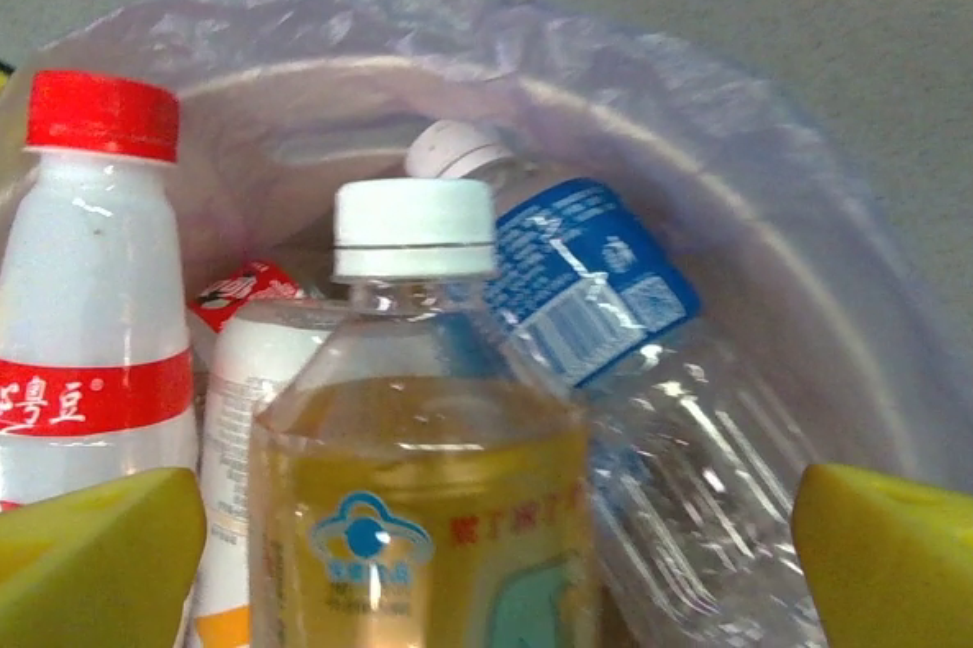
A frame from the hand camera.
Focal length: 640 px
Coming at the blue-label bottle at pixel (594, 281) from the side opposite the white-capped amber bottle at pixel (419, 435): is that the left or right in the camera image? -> right
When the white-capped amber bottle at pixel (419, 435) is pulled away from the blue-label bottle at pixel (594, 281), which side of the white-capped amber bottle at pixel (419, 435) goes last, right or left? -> right
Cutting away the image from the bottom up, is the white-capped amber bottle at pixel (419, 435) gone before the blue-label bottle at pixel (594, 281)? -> yes
